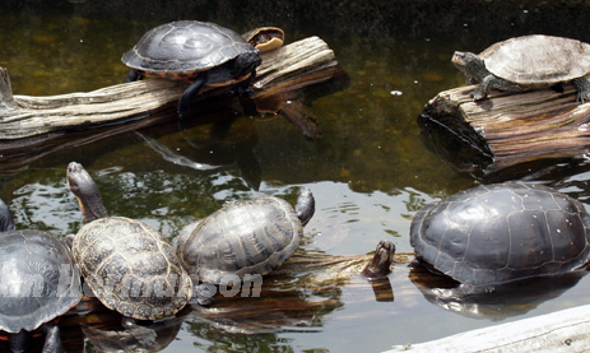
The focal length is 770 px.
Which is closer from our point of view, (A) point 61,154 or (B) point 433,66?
(A) point 61,154

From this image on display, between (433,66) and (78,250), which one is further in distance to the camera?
(433,66)

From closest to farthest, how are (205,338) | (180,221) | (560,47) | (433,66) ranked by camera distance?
(205,338)
(180,221)
(560,47)
(433,66)

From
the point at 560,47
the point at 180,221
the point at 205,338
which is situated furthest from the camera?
the point at 560,47

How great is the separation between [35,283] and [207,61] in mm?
2891

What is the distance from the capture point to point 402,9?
27.9ft

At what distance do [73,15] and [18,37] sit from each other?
725 millimetres

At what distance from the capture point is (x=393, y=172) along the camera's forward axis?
575 centimetres

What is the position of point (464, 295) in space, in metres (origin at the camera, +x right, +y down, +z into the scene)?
(0.95, 0.66, 4.36)

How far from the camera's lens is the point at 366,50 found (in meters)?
7.63

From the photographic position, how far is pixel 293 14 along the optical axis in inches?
327

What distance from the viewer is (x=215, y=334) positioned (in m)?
4.08

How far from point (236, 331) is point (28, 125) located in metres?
2.68

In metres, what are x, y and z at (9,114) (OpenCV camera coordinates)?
(-2.11, -0.46, 5.71)

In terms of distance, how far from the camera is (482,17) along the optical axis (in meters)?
8.34

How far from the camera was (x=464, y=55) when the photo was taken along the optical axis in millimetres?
6164

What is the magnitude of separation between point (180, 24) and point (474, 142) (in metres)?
2.64

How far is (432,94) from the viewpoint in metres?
6.82

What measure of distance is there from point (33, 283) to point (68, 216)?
1.30 metres

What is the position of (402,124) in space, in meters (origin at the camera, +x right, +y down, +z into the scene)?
(0.88, -0.43, 6.41)

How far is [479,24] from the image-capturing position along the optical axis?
8.12 m

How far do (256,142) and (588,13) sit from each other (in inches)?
174

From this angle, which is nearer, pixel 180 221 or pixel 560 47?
pixel 180 221
